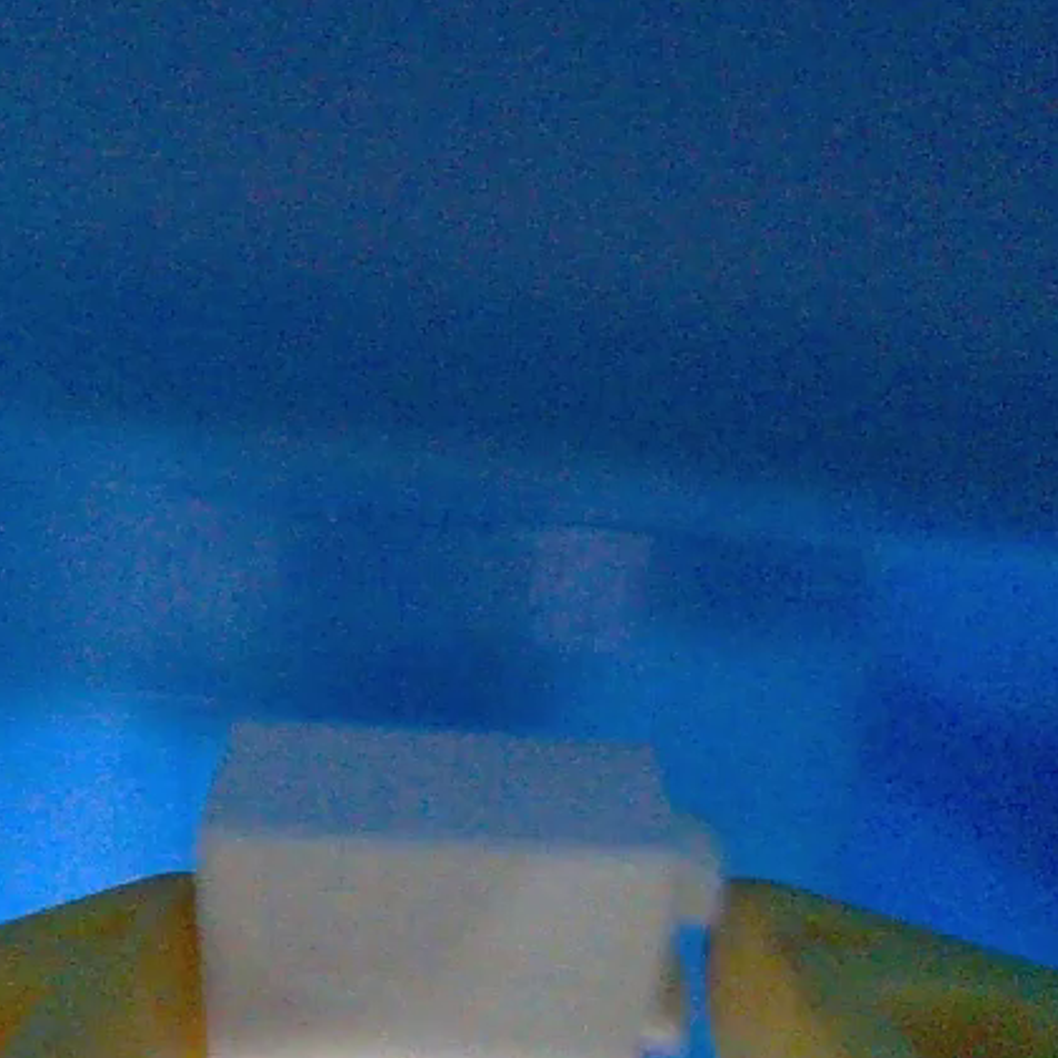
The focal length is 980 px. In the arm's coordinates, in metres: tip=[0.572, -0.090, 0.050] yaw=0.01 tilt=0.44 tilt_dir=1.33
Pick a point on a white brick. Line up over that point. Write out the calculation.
White brick: at (437, 938)
Spot straight below the gripper: (461, 930)
Gap right in the picture ≈ -0.003 m
Gap up in the picture ≈ 0.006 m
Picture right, in the arm's axes = (cos(yaw), sin(yaw)) = (cos(0.01), sin(0.01)) = (1.000, 0.010)
Picture up, in the arm's axes = (-sin(yaw), cos(yaw)) = (-0.010, 1.000)
Move = gap right * picture right + gap up * picture up = -0.003 * (1.000, 0.010) + 0.006 * (-0.010, 1.000) = (-0.003, 0.006) m
Target = tip + move = (0.572, -0.090) + (-0.003, 0.006) = (0.569, -0.084) m
Length of the move = sqrt((-0.003)^2 + 0.006^2) = 0.007 m
Lined up before the move (within 0.02 m)? 0.007 < 0.02, so yes
